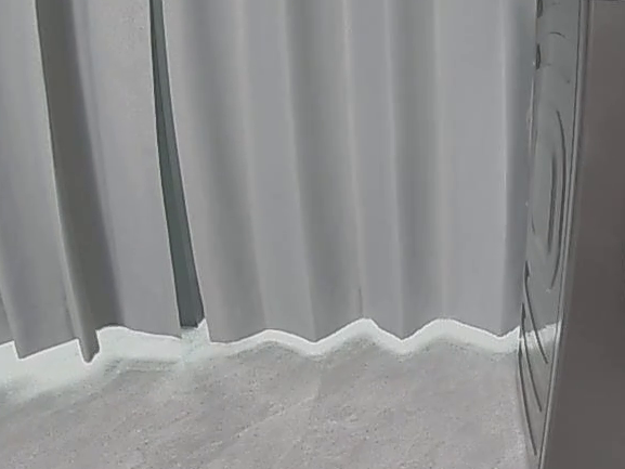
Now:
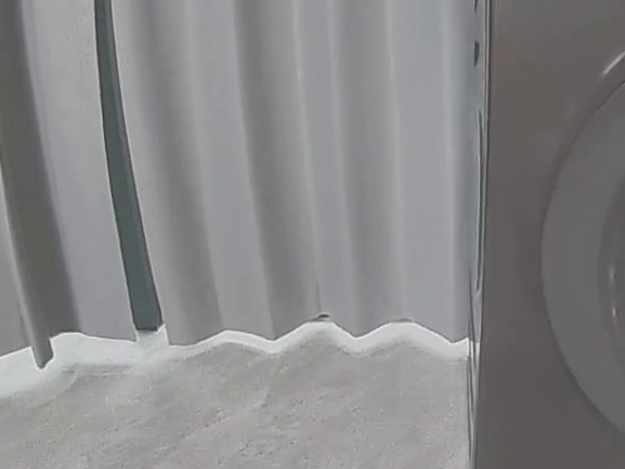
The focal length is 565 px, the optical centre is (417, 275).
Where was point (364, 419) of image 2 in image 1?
[418, 413]
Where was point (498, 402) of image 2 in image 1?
[574, 390]
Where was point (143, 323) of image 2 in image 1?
[186, 319]
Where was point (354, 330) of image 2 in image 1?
[399, 330]
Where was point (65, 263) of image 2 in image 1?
[112, 258]
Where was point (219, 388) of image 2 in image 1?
[268, 383]
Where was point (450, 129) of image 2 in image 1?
[502, 129]
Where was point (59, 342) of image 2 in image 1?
[104, 337]
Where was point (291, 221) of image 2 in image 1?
[342, 218]
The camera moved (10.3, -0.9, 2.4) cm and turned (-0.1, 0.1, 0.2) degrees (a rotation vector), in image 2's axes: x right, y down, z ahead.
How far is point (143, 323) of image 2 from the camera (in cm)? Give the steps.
Same point in image 1: (186, 319)
Lens distortion: too large to triangulate
Depth ~ 124.5 cm
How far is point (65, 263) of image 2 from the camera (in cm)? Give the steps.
Same point in image 1: (112, 258)
Lens distortion: too large to triangulate
Depth ~ 113.5 cm
